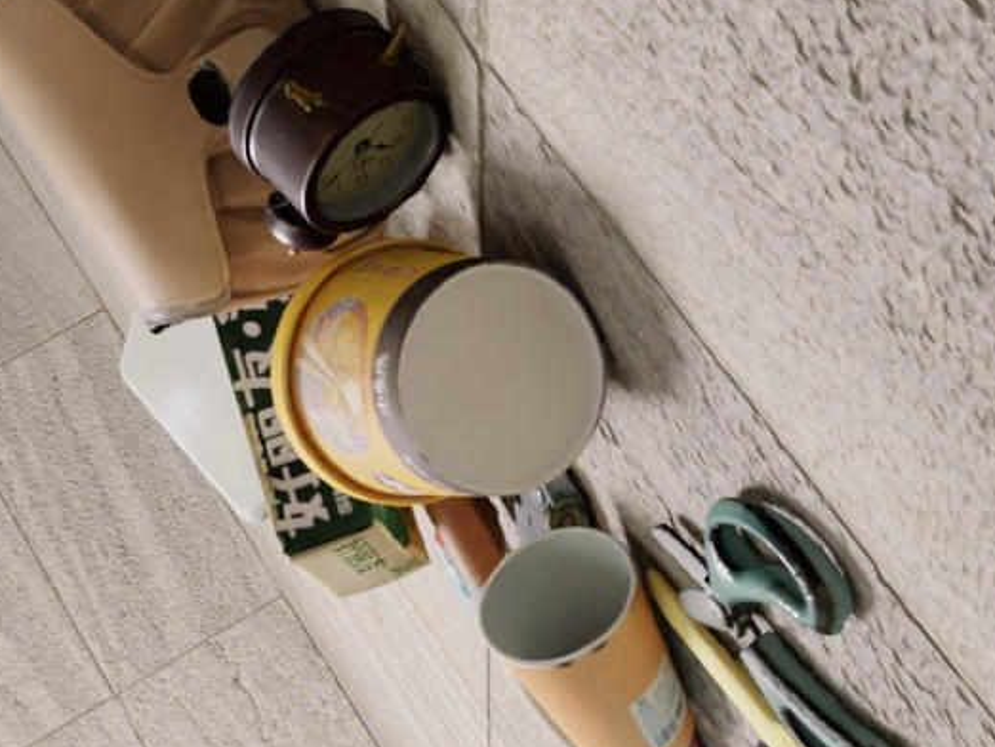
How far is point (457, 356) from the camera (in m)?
0.674
